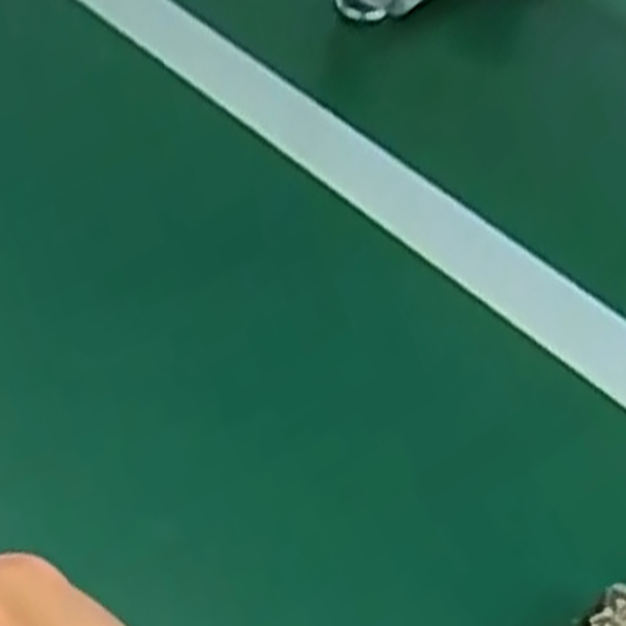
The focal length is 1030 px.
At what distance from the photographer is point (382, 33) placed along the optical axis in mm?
590

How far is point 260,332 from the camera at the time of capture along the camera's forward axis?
2.375 feet

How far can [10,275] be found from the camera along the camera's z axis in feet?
2.243

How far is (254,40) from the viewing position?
0.778 metres

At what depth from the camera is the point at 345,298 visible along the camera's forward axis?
678mm

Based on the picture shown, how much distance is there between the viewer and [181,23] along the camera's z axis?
0.739 m

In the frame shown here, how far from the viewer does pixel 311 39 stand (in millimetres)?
794

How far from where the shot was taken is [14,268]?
67.8 centimetres

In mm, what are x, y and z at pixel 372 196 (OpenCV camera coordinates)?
(44, -92, 877)

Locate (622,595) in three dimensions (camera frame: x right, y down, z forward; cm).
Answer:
(8.7, 8.1, 30.1)

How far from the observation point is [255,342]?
0.721 meters
